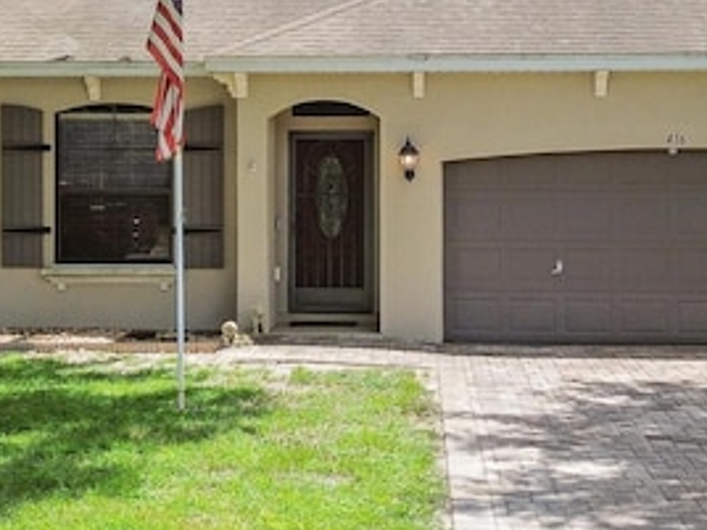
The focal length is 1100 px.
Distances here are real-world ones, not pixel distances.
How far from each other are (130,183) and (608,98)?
4.90 meters

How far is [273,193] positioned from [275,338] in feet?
4.92

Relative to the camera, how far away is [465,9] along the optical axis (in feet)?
36.2

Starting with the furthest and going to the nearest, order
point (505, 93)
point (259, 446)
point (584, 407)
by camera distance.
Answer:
point (505, 93) → point (584, 407) → point (259, 446)

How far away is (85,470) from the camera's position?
6.21m

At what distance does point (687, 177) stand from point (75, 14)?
6713mm

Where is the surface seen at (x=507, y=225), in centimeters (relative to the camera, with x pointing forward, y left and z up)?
(1106, -154, 41)

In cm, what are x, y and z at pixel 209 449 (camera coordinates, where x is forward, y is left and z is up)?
(672, 87, -110)

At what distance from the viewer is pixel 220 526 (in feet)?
17.3

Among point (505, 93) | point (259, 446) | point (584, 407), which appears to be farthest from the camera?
point (505, 93)

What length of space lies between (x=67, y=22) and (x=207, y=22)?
152cm

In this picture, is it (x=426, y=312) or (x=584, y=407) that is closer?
(x=584, y=407)

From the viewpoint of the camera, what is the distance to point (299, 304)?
1189 cm

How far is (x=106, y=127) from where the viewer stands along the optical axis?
1132cm

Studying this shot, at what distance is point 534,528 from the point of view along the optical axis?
18.3 ft

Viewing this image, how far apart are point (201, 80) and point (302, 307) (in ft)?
8.68

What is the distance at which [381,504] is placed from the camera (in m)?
5.69

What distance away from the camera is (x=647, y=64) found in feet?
33.7

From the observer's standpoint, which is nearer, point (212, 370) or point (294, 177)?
point (212, 370)

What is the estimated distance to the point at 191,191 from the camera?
11.3 m

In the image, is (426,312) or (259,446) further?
(426,312)

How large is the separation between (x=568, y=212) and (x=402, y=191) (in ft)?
5.53

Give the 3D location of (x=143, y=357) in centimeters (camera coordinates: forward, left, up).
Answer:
(1011, 192, -83)
